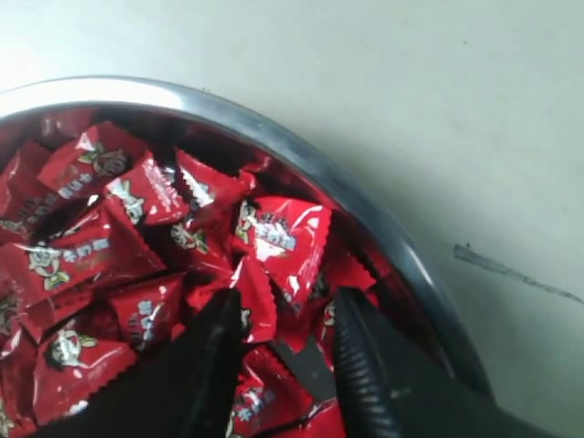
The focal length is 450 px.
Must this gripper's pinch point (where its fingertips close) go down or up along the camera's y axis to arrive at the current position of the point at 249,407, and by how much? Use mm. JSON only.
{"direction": "down", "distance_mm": 36}

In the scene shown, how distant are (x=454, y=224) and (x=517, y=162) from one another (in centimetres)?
2.7

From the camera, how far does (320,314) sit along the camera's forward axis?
0.474ft

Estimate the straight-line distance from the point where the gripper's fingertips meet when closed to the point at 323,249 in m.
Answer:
0.02

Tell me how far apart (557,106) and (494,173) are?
27 mm

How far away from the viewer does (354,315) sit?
98mm

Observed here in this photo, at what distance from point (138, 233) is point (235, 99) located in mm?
58

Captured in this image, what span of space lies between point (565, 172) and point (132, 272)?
141mm

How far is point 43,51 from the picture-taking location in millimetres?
177

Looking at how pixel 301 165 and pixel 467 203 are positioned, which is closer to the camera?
pixel 301 165

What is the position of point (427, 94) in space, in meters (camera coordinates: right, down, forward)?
(0.045, -0.035, 0.149)

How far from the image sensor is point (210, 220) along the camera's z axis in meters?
0.15

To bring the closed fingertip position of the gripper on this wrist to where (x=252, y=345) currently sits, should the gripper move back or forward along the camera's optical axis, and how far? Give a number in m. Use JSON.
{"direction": "forward", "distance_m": 0.033}

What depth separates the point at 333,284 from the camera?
0.456 ft

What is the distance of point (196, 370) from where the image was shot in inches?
3.04

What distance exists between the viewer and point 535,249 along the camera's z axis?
144mm

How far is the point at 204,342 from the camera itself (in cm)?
8.7

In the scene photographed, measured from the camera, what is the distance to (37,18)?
0.18 metres

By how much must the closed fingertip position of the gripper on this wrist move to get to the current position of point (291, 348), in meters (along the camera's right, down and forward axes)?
(0.001, 0.017, 0.029)

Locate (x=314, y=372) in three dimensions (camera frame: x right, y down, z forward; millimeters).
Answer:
(9, 61, 158)

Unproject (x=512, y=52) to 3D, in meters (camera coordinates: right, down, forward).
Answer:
(0.070, -0.047, 0.143)

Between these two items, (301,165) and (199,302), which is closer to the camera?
(301,165)

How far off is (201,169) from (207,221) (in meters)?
0.02

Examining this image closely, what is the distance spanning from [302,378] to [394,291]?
0.182 feet
